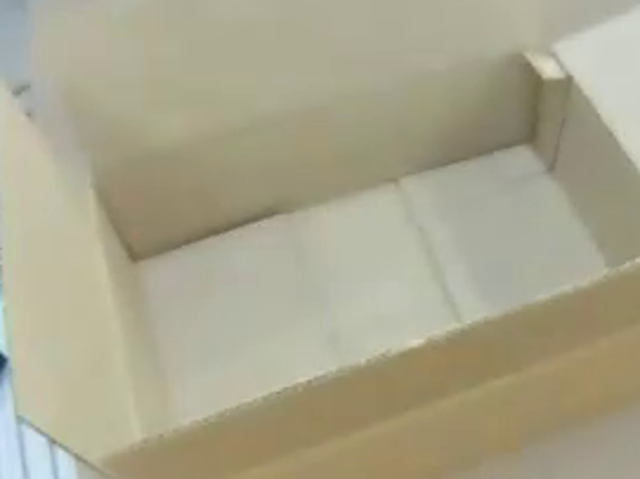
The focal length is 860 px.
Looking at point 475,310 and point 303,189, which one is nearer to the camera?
point 475,310

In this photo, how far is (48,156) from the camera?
54.0 cm

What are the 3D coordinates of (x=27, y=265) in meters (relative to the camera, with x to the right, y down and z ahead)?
(-0.155, 0.012, 0.435)

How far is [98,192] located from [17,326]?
223 millimetres

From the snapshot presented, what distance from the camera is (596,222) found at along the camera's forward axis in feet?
2.05

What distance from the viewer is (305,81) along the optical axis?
59.3 cm

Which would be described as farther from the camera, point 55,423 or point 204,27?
point 204,27

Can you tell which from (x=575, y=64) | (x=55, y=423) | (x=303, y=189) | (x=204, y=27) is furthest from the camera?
(x=303, y=189)

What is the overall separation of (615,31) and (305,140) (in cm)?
24.6

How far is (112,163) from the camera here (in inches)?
23.25

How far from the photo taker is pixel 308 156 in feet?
2.12

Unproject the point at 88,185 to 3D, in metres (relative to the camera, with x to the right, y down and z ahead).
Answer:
(-0.165, -0.039, 0.597)

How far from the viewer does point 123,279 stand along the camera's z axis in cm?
60.2

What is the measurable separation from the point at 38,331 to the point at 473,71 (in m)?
0.38

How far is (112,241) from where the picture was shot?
0.61m

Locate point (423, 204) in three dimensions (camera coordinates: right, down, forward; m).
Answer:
(0.081, -0.028, 0.674)

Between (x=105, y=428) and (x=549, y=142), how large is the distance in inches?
16.34

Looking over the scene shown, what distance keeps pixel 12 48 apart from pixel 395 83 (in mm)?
1959

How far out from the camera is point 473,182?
2.239ft

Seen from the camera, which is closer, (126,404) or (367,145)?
(126,404)

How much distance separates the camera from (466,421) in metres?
0.47

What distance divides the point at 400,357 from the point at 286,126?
0.925 feet

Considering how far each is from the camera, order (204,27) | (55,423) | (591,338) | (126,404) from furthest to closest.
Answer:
1. (204,27)
2. (126,404)
3. (591,338)
4. (55,423)
